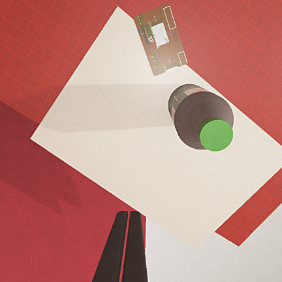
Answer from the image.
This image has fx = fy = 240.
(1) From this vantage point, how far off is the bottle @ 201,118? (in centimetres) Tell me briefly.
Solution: Its depth is about 23.6 cm.
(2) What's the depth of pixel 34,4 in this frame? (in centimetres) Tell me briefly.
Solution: Looks like 34.6 cm.
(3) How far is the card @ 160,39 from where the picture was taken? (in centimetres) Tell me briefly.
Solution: I'd estimate 35.1 cm.
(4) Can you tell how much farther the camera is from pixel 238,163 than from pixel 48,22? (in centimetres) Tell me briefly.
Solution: 5.5 cm behind.
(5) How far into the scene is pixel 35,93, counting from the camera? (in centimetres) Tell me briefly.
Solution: The camera is 38.4 cm from pixel 35,93.
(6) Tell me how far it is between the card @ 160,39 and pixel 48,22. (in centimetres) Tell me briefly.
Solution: 16.3 cm
